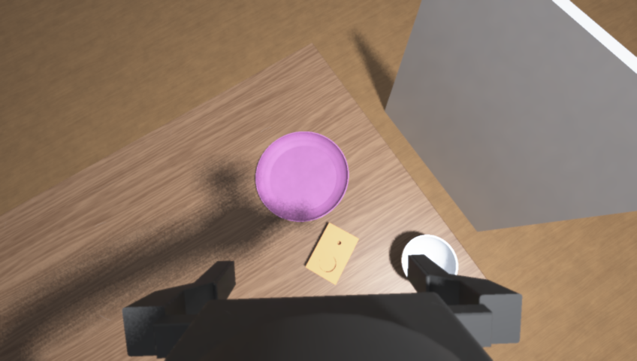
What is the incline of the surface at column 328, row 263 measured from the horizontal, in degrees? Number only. 0
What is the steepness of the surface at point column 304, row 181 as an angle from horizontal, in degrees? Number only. 0
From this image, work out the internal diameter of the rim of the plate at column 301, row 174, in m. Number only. 0.162
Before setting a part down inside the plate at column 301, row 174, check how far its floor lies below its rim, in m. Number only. 0.017
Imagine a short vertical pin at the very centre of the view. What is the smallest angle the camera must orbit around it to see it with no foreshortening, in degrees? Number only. 75
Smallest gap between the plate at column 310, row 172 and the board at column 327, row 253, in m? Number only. 0.015
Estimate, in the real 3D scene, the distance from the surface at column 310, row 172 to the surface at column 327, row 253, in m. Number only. 0.145
